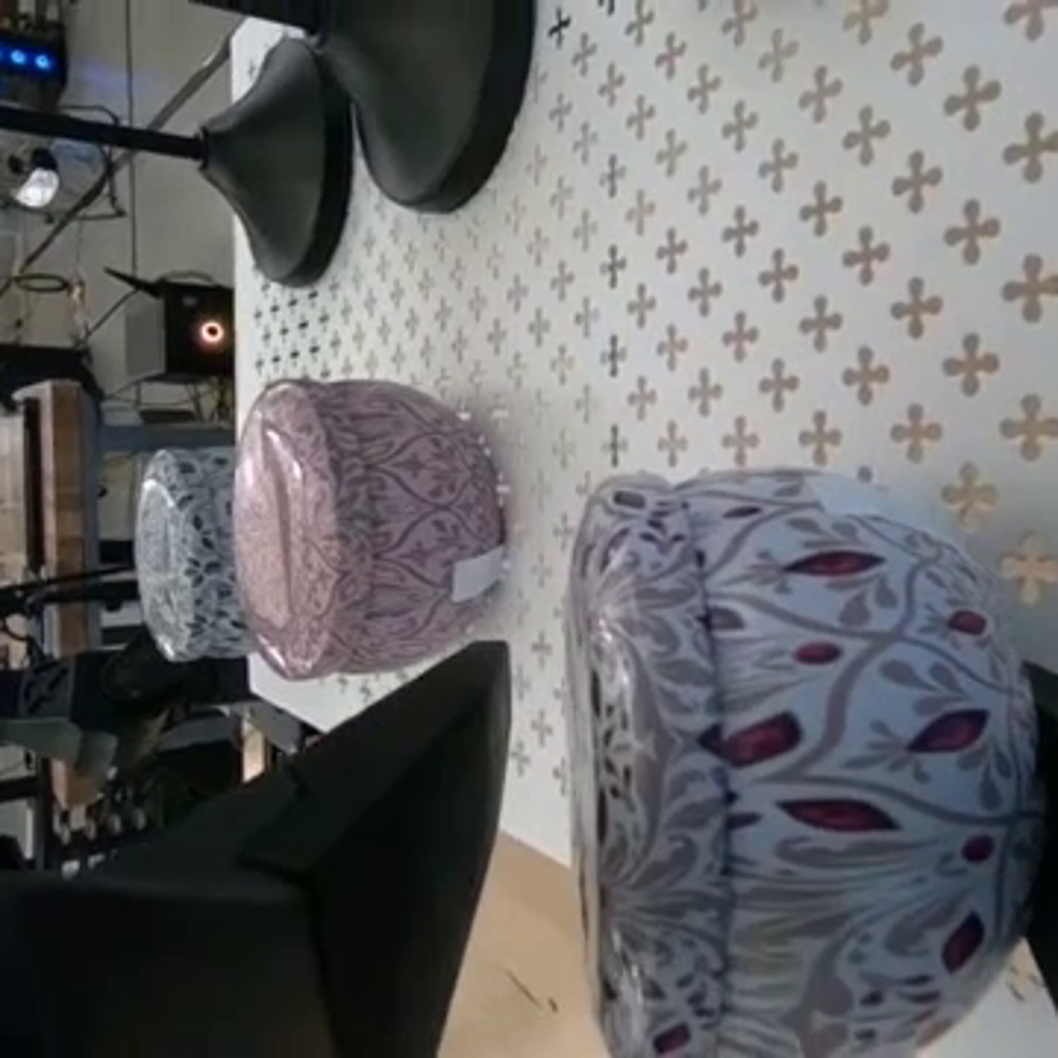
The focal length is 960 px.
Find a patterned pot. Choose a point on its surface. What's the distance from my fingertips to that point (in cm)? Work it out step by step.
Where the fingertips would meet: pixel (747, 687), depth: about 10.9 cm
Patterned pot: pixel (368, 489), depth: about 17.5 cm
Ahead = object depth - fingertip depth = 17.5 - 10.9 = 6.6 cm
Right of the fingertips: about -6.3 cm
Down from the fingertips: about -2.5 cm
Straight-line distance = sqrt(ahead^2 + right^2 + down^2) = sqrt(6.6^2 + (-6.3)^2 + (-2.5)^2) = 9.5 cm
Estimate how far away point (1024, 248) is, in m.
0.108
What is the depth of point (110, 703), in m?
0.617
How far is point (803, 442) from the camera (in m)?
0.136
